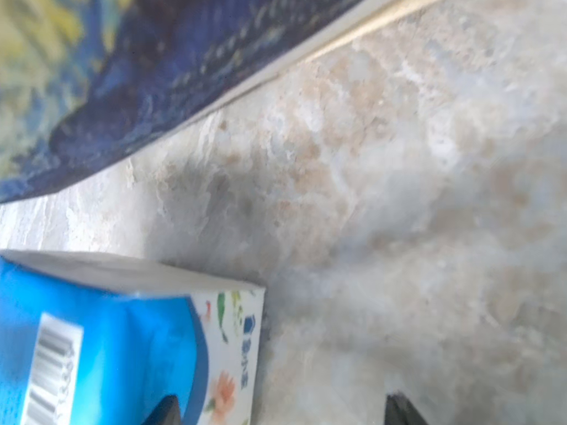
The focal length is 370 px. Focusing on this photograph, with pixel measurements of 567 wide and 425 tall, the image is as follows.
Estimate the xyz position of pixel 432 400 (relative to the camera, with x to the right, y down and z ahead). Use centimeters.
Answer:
(4.1, 4.9, 10.2)

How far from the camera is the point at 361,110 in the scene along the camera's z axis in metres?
0.13

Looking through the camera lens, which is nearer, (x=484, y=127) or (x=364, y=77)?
(x=484, y=127)

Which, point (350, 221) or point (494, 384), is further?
point (350, 221)

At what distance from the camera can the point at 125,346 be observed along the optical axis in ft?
0.31

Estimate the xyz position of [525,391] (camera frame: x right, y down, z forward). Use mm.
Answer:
(59, 41, 90)

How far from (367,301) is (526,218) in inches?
1.96

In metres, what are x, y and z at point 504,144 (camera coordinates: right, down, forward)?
(0.060, -0.017, 0.099)

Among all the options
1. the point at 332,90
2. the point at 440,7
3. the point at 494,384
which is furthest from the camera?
the point at 332,90

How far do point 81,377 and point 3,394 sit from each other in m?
0.04

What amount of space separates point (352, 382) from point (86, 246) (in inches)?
7.87

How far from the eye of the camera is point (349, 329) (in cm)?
12.1

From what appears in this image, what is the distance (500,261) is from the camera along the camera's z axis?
0.316ft

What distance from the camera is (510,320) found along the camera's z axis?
0.306 ft

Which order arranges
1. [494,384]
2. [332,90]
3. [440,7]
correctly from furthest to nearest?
[332,90] > [440,7] > [494,384]

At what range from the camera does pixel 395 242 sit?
11.5cm

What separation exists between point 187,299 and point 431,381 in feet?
0.24

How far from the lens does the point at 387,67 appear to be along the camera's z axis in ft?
0.41

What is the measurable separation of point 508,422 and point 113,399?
0.10 metres

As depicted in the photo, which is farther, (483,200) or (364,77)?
(364,77)

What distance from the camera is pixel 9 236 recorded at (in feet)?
1.13

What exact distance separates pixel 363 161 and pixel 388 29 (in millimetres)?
43

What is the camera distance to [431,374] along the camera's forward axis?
0.10 metres
